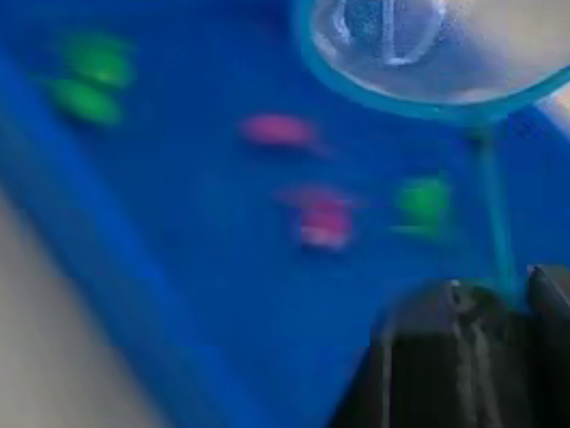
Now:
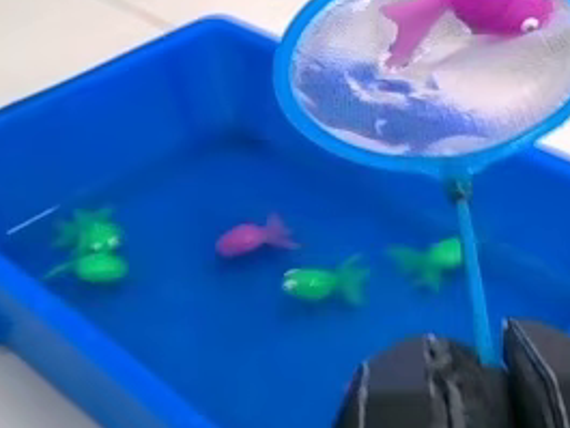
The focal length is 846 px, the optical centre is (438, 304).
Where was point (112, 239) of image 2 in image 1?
[119, 77]
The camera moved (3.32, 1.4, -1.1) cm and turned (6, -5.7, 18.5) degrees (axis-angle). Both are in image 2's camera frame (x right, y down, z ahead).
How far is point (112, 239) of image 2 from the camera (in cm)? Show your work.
In image 1: (119, 77)
Lens distortion: small
Without the rotation = (119, 77) rotated by (-6, 5.7, -18.5) degrees = (177, 268)
Parallax in x = 177 - 112 = 65 px
Pixels from centre = 177 - 438 = -261 px
Depth = (focal length * move right - pixels from centre * move ahead) / parallax = (846 * 3.32 - (-261) * (-1.1)) / 65 = (2808.72 - 287.1) / 65 = 2521.62 / 65 = 38.8 cm
